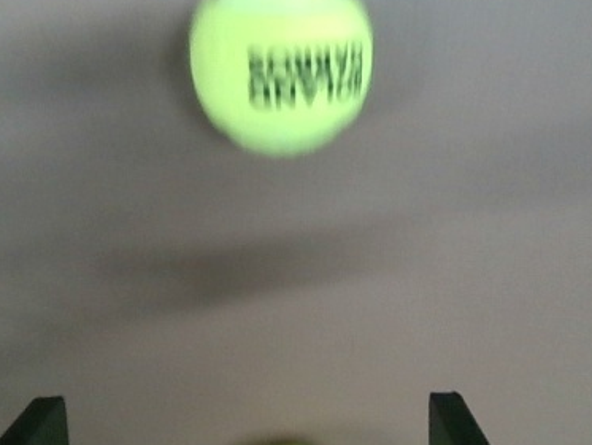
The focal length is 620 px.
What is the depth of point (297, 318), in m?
0.296
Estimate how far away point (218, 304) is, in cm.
29.1
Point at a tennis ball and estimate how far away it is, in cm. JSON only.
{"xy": [280, 32], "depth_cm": 19.5}
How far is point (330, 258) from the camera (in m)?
0.287
